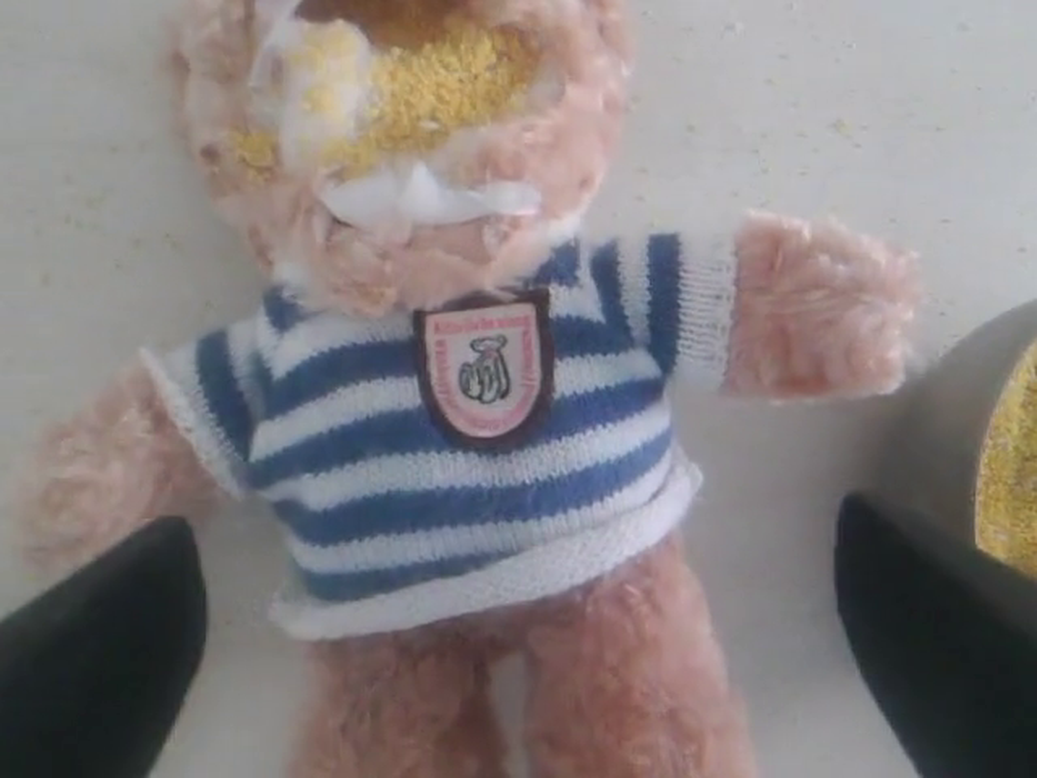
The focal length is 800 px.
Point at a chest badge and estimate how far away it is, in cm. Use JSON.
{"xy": [483, 349], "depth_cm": 19.1}
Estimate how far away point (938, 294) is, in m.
0.324
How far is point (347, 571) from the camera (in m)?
0.192
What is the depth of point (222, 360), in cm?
21.1
